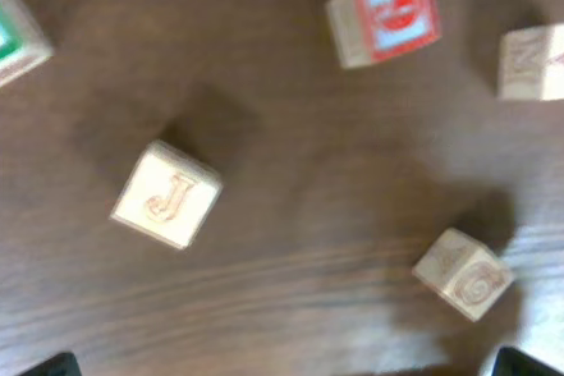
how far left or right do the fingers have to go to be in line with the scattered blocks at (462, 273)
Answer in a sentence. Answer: The lateral shift required before the jaws line up with the scattered blocks at (462, 273) is 8 cm right.
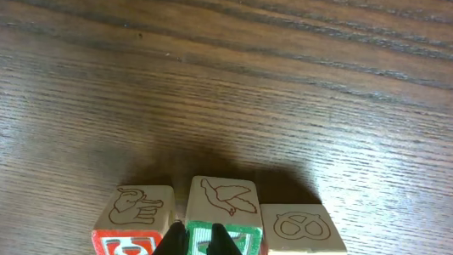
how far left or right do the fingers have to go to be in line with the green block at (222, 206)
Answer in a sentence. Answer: The lateral shift required before the jaws line up with the green block at (222, 206) is 1 cm right.
